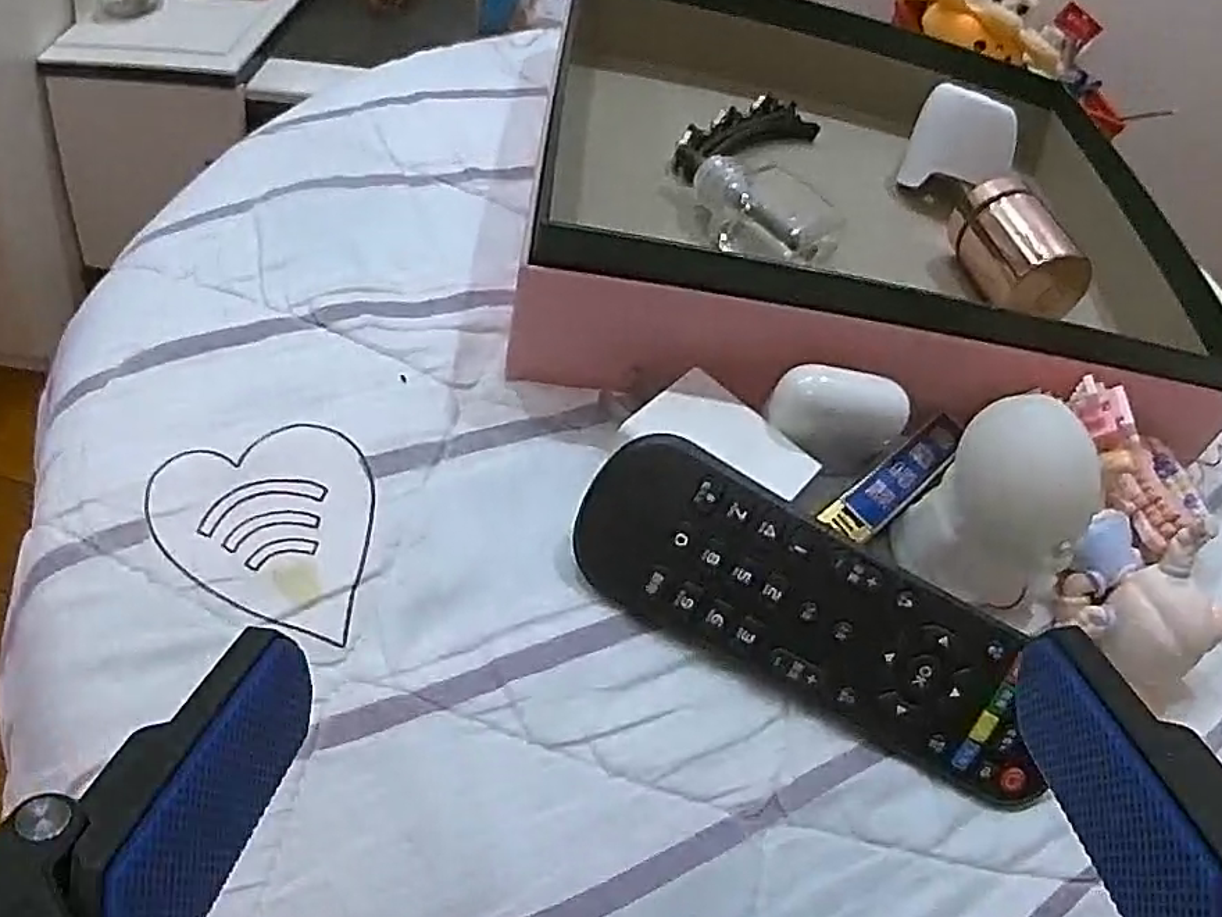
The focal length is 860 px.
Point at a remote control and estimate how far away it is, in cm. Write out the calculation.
Position in the image: (803, 617)
Endpoints: (786, 694), (864, 551)
Size in the image = √((864 - 786)² + (694 - 551)²) = 163 px
Actual size ≈ 4.1 cm
Distance from the camera = focal length · actual size / size in the image = 860 · 4.1 / 163 = 21.6 cm
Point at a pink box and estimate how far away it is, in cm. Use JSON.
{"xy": [858, 343], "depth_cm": 25.6}
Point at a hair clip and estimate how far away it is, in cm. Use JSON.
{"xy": [743, 128], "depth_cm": 37.7}
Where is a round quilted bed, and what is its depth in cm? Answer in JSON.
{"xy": [539, 864], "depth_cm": 16.7}
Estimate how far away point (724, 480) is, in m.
0.21
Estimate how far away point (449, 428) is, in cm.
24.3
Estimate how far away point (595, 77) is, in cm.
40.3
